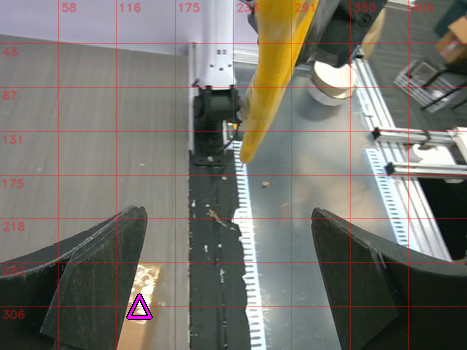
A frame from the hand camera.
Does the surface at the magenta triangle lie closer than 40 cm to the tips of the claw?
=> yes
